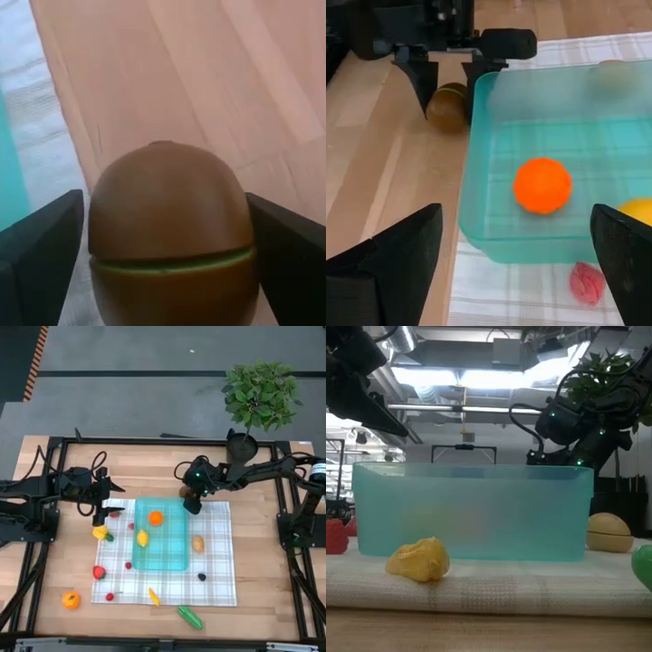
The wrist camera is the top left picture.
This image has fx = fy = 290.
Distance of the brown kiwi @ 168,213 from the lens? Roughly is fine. The estimated depth of the brown kiwi @ 168,213 from the camera is 81 mm.
